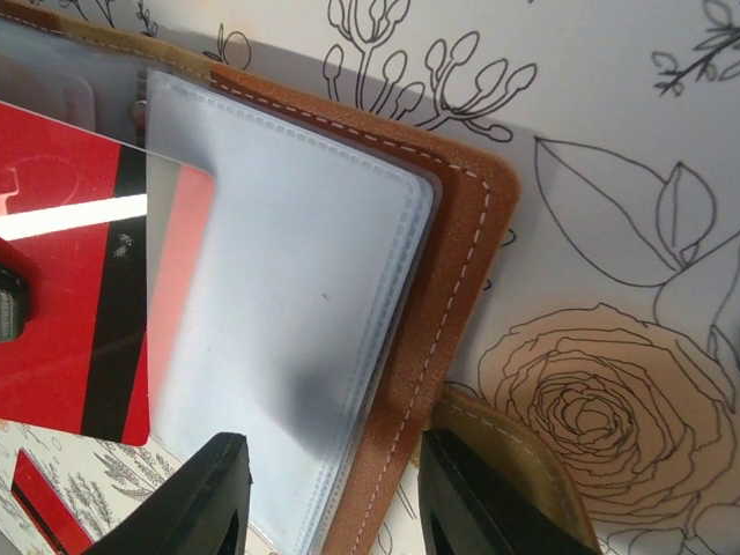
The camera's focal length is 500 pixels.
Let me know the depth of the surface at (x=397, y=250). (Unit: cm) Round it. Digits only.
8

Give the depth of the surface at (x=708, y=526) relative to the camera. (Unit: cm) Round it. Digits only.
8

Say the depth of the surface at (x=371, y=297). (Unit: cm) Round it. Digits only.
8

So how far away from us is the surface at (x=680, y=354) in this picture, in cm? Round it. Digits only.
7

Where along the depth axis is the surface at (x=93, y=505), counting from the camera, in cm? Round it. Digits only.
19

